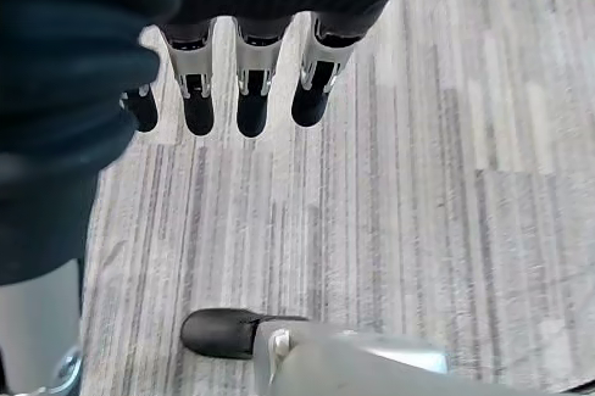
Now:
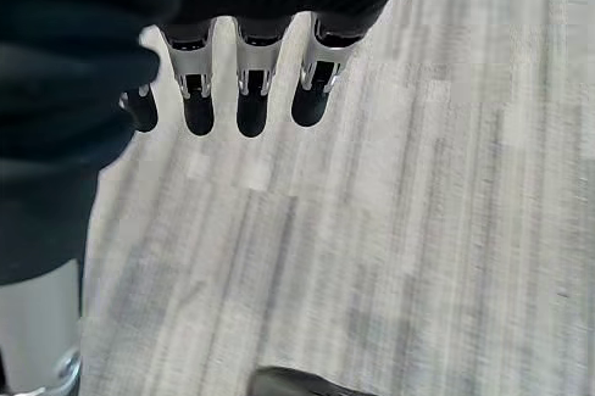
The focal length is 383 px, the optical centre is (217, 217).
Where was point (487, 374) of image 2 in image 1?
[389, 281]
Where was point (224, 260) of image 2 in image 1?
[142, 216]
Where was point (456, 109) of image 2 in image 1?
hidden
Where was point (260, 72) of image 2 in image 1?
on the gripper
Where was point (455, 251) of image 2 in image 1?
[350, 180]
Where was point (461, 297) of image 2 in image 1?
[360, 219]
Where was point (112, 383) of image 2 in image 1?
hidden
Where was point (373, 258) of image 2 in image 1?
[282, 196]
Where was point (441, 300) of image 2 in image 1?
[344, 224]
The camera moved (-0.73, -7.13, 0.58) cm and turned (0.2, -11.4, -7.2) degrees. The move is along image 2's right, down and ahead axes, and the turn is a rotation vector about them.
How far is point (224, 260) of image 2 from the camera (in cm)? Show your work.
In image 1: (142, 216)
Lens distortion: small
Without the rotation = (142, 216) rotated by (-0.2, 11.4, 7.2) degrees = (220, 213)
Shift in y = 213 - 260 = -47 px
Pixels from centre = 213 - 217 = -4 px
Depth = (focal length * move down - pixels from centre * move ahead) / shift = (383 * (-7.13) - (-4) * 0.58) / (-47) = (-2730.79 - (-2.32)) / (-47) = -2728.47 / (-47) = 58.1 cm
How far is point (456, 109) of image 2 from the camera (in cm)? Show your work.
In image 1: hidden, so can't triangulate
Estimated depth ≈ 60.4 cm
